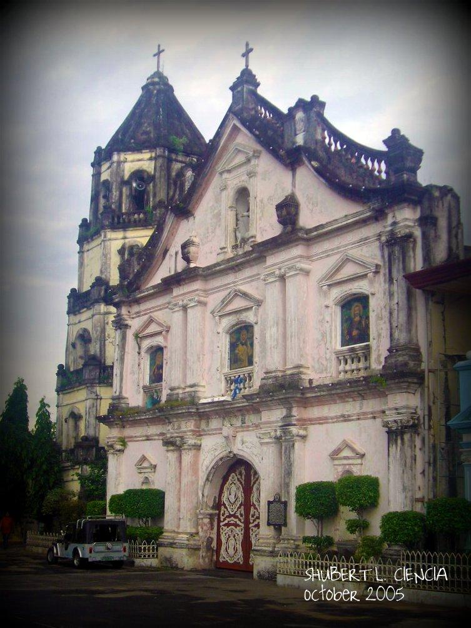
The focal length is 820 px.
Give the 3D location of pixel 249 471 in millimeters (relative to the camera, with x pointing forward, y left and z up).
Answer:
(21859, -382, -4198)

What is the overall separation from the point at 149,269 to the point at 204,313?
3.85 meters

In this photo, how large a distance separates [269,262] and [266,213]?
1652 millimetres

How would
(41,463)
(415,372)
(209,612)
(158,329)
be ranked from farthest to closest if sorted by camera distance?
(41,463), (158,329), (415,372), (209,612)

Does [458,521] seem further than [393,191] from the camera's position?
No

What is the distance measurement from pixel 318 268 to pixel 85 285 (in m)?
22.2

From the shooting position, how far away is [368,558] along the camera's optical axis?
52.9 feet

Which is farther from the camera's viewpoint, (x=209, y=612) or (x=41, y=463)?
(x=41, y=463)

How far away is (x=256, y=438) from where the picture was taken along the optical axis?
2083 cm

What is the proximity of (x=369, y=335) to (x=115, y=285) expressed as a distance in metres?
21.2

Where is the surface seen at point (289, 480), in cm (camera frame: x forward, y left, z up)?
(1908, -126, -385)

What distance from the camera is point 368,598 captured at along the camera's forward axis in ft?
49.9

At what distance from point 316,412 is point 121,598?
6.35 meters

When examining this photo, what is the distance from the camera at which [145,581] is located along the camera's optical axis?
61.3 ft

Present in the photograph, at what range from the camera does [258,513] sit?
21281 mm

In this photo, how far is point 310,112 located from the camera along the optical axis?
21.0 m

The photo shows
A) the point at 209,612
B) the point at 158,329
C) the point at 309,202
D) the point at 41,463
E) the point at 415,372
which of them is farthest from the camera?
the point at 41,463

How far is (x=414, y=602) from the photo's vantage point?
14453mm

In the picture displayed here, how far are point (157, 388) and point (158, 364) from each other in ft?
2.75

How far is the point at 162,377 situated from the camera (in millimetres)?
25547

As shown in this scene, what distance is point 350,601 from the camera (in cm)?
1515

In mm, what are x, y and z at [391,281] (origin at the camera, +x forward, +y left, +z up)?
(17625, -3338, 690)

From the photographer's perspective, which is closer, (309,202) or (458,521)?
(458,521)
